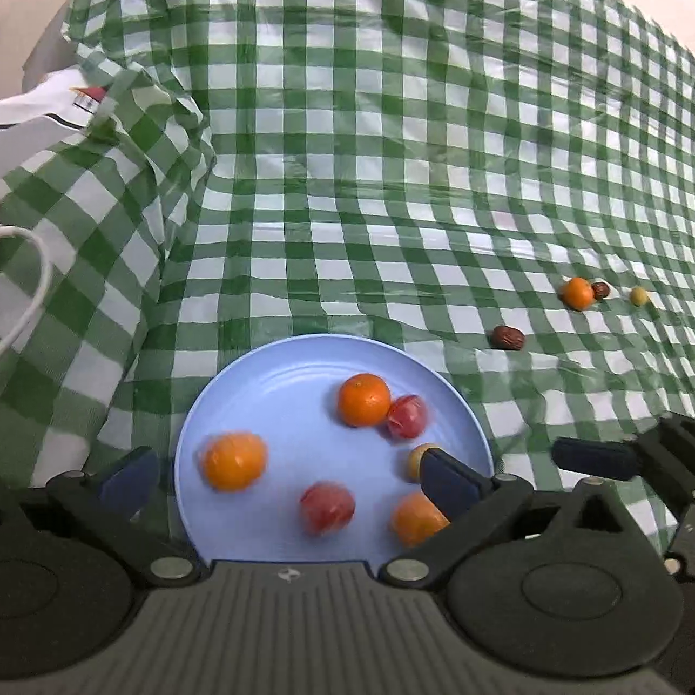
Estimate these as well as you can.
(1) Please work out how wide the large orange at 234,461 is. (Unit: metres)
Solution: 0.040 m
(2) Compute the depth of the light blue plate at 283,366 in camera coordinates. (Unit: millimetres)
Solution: 283 mm
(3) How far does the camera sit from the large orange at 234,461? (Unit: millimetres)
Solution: 216 mm
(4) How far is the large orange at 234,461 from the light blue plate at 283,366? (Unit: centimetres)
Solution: 8.8 cm
